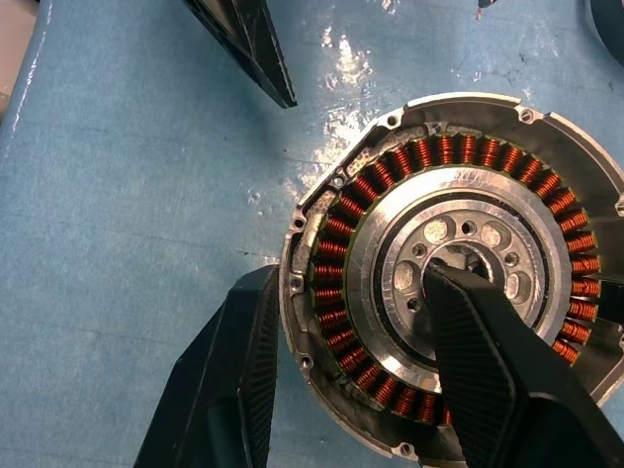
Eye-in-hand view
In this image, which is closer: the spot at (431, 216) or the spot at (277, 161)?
spot at (431, 216)

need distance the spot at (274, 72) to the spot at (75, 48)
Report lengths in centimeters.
9.0

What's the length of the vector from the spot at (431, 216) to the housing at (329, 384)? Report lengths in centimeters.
5.4

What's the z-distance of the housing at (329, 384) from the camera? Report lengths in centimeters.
10.8

